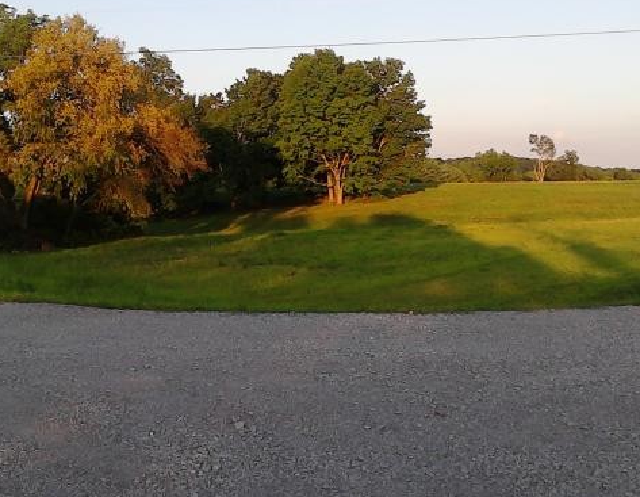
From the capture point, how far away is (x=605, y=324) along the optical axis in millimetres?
11964

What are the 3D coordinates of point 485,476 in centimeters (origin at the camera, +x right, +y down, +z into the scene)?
(121, 167, 526)

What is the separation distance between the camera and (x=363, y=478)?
5.17 m

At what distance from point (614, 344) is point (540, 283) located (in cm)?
879

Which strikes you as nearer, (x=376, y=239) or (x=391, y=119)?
(x=376, y=239)

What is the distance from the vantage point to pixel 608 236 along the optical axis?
100 ft

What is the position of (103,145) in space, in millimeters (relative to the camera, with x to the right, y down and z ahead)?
(-9136, -4339, 29415)

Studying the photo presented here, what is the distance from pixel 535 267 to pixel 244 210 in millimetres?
38694

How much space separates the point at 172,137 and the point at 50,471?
29.3 meters

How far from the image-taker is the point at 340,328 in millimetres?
11558

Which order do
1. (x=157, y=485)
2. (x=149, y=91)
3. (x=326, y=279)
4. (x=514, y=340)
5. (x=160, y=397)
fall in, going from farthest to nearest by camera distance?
1. (x=149, y=91)
2. (x=326, y=279)
3. (x=514, y=340)
4. (x=160, y=397)
5. (x=157, y=485)

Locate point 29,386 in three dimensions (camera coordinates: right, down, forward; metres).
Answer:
(-3.12, 1.48, 7.41)

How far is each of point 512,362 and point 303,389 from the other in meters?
2.96

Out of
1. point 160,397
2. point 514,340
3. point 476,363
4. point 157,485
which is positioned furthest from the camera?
point 514,340

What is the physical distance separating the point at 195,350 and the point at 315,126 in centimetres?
4319

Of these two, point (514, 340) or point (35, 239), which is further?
point (35, 239)

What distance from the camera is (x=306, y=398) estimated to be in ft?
23.4

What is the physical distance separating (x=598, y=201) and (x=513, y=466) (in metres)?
56.1

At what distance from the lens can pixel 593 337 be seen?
10.7 metres

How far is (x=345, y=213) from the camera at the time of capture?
168ft

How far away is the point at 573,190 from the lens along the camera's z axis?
217ft

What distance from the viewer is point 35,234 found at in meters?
35.8

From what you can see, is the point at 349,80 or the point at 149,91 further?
the point at 349,80
